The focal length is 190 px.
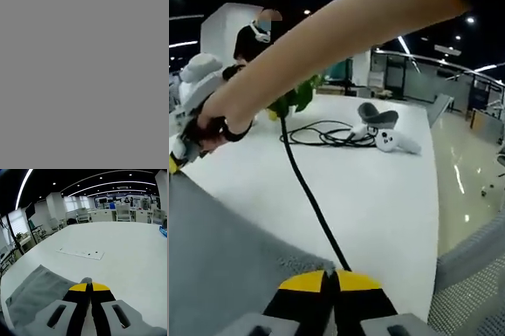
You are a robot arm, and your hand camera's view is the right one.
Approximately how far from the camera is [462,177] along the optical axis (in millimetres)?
2083

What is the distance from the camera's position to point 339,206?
0.297m

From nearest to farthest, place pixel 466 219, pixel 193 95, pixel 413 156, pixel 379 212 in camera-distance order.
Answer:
pixel 193 95 → pixel 379 212 → pixel 413 156 → pixel 466 219

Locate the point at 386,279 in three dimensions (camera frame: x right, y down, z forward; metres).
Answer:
(0.058, 0.129, 0.182)

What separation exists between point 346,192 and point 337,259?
0.472ft

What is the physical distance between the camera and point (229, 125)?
19.7 centimetres

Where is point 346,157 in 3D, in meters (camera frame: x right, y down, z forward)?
(0.024, -0.026, 0.464)

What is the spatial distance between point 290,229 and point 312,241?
0.128 feet

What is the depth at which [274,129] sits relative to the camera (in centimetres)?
66.5

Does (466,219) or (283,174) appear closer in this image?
(283,174)

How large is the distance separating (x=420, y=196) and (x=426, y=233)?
0.098m

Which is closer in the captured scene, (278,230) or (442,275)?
(442,275)

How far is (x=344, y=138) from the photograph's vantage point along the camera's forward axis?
1.900 ft

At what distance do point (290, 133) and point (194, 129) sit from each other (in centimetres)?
42.9

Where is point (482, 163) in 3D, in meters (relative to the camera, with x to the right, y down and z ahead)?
(2.573, -0.156, 2.559)

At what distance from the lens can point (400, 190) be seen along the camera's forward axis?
345 mm

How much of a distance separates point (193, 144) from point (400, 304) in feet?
1.083

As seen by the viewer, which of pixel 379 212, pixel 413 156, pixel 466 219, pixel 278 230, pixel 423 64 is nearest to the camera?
pixel 278 230

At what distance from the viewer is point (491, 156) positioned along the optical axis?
115.13 inches

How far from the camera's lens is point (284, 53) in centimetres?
14.3

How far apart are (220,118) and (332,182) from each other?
0.234 m

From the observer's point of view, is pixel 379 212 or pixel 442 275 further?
pixel 379 212

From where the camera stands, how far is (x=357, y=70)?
5295 mm
